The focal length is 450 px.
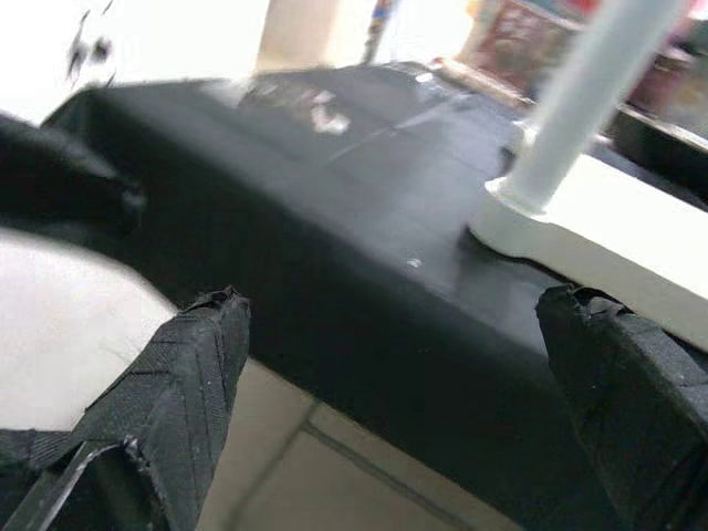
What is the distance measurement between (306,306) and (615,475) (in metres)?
0.21

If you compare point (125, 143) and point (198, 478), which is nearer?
point (198, 478)

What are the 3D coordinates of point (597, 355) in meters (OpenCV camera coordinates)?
(0.044, 0.017, 0.082)

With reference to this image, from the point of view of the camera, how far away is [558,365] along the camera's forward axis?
0.10 m

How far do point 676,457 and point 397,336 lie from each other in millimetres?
202

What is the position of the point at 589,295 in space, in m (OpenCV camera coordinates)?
(0.049, 0.008, 0.094)

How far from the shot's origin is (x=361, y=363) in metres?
0.28

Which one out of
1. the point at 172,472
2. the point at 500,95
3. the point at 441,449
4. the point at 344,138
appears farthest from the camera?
the point at 500,95

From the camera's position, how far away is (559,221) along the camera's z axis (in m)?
0.32

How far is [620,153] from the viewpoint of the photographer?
3.020 ft

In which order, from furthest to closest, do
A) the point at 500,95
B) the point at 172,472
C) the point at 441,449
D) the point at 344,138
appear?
the point at 500,95 > the point at 344,138 > the point at 441,449 > the point at 172,472

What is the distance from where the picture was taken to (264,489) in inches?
33.29

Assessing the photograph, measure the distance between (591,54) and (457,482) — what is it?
273 millimetres

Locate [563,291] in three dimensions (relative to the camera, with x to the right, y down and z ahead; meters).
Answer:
(0.045, 0.007, 0.097)

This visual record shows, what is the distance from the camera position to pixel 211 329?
0.268ft

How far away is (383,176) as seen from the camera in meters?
0.37

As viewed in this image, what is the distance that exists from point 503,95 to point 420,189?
0.97 metres

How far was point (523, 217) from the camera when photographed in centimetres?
31.3

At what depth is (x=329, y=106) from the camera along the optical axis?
0.47 m

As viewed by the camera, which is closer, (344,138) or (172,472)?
(172,472)

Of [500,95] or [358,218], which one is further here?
[500,95]

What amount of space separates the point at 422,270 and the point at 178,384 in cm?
21.7

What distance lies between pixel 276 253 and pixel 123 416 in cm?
21.7
